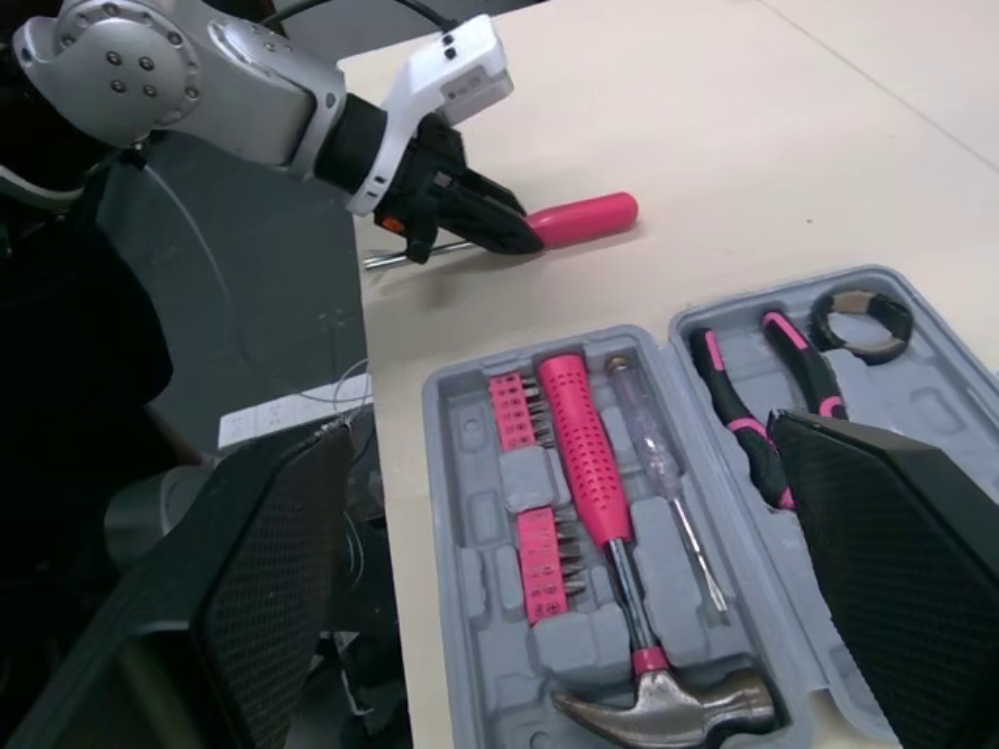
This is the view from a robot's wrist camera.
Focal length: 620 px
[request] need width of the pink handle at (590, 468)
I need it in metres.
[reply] 0.022m
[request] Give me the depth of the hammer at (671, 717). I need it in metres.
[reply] Looks like 0.216m.
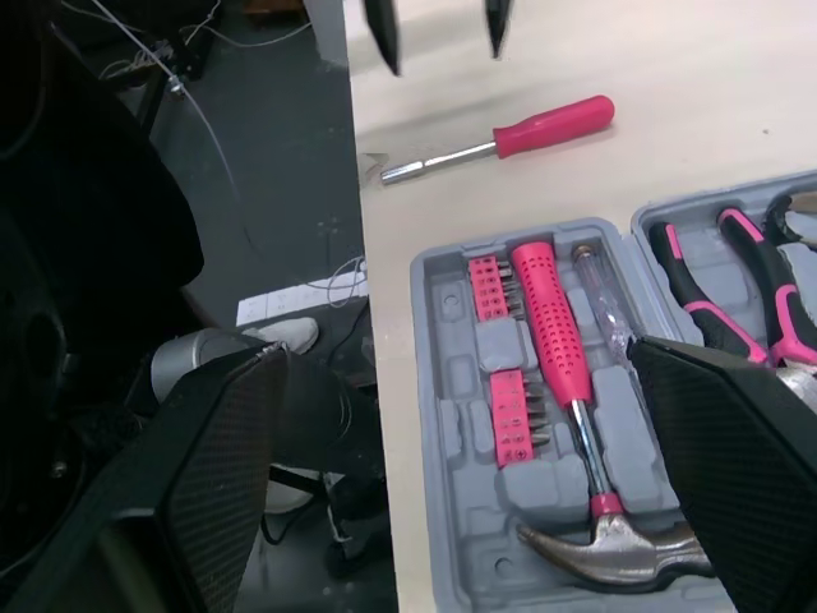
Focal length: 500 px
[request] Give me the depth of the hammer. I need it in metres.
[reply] Looks like 0.199m.
